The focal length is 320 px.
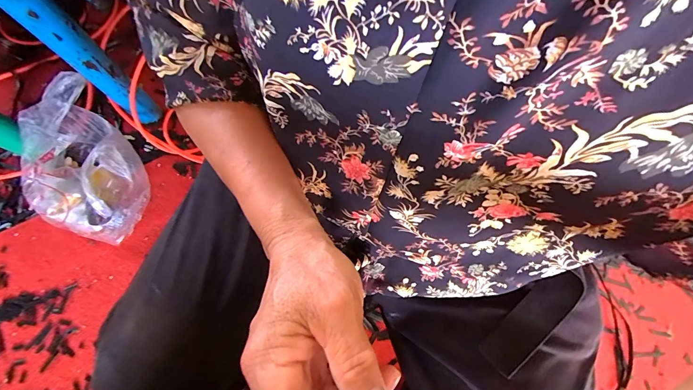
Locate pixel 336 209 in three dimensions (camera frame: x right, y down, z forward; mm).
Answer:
(-7, 11, 232)

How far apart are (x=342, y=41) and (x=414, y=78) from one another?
3.7 centimetres

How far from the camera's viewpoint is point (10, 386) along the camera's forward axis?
0.65m

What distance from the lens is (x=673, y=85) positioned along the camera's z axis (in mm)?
111

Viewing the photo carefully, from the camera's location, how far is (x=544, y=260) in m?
0.21

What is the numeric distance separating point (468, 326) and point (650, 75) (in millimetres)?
242

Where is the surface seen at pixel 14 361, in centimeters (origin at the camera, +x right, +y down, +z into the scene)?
(-68.7, 34.5, 66.1)

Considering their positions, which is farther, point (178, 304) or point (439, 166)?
point (178, 304)

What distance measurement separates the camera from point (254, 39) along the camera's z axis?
168mm

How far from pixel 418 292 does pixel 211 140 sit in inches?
8.00

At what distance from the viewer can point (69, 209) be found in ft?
2.21

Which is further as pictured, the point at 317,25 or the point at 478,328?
the point at 478,328

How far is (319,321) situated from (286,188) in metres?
0.09

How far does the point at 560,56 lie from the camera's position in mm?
111

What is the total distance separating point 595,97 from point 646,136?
2.5cm

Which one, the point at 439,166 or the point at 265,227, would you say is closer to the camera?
the point at 439,166

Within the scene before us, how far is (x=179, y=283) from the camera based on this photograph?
27.9cm

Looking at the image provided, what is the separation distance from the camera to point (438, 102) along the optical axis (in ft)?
0.47

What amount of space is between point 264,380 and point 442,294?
0.18 meters

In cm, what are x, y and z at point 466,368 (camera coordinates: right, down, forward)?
(10.4, 15.0, 27.4)

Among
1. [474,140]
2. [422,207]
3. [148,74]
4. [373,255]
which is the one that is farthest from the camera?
[148,74]

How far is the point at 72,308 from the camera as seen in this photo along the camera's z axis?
0.69 meters

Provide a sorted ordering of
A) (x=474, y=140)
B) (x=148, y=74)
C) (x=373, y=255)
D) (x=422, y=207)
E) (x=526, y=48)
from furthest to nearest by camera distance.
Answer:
(x=148, y=74)
(x=373, y=255)
(x=422, y=207)
(x=474, y=140)
(x=526, y=48)
